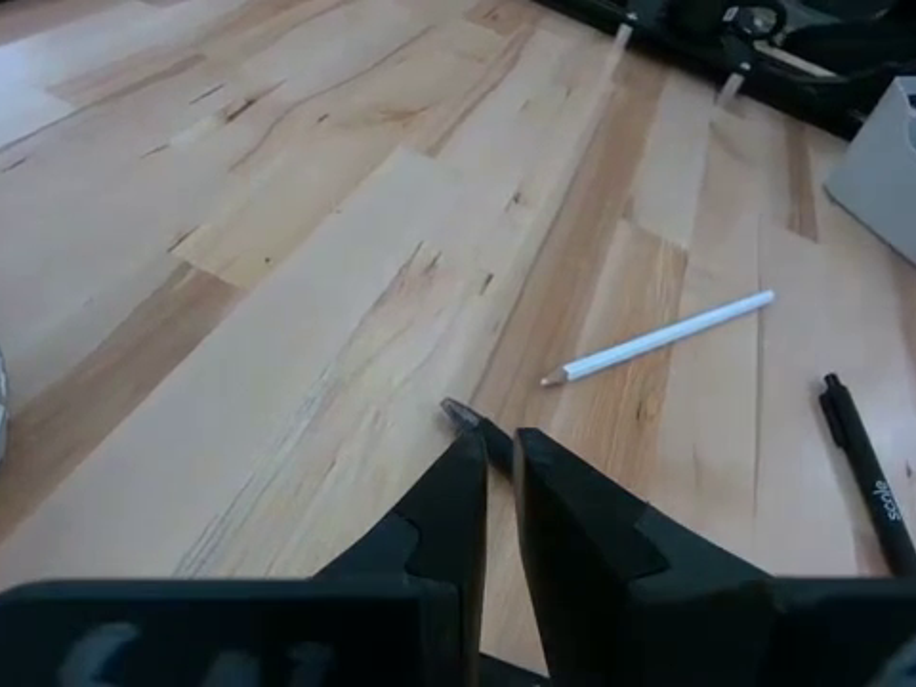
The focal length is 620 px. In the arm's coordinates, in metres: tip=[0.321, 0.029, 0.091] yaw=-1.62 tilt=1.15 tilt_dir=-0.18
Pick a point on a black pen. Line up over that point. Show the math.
Black pen: at (838, 403)
Where the gripper would land: (378, 647)
Gap right in the picture: about 0.212 m
Gap up in the picture: about 0.127 m
Picture right, in the arm's axes = (cos(yaw), sin(yaw)) = (cos(-1.62), sin(-1.62)) = (-0.049, -0.999)
Picture up, in the arm's axes = (-sin(yaw), cos(yaw)) = (0.999, -0.049)
Move = gap right * picture right + gap up * picture up = 0.212 * (-0.049, -0.999) + 0.127 * (0.999, -0.049) = (0.116, -0.218) m
Goal = tip + move = (0.321, 0.029) + (0.116, -0.218) = (0.437, -0.189) m
Length of the move = sqrt(0.116^2 + (-0.218)^2) = 0.247 m
Lined up before moving (within 0.02 m)? 0.247 >= 0.02, so no
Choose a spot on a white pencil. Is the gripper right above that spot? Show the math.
White pencil: at (697, 323)
Where the gripper would land: (378, 647)
Gap right in the picture: about 0.148 m
Gap up in the picture: about 0.165 m
Picture right, in the arm's axes = (cos(yaw), sin(yaw)) = (cos(-1.62), sin(-1.62)) = (-0.049, -0.999)
Picture up, in the arm's axes = (-sin(yaw), cos(yaw)) = (0.999, -0.049)
Move = gap right * picture right + gap up * picture up = 0.148 * (-0.049, -0.999) + 0.165 * (0.999, -0.049) = (0.158, -0.156) m
Goal = tip + move = (0.321, 0.029) + (0.158, -0.156) = (0.479, -0.127) m
Length of the move = sqrt(0.158^2 + (-0.156)^2) = 0.222 m
Lined up (within 0.02 m)? 0.222 >= 0.02, so no
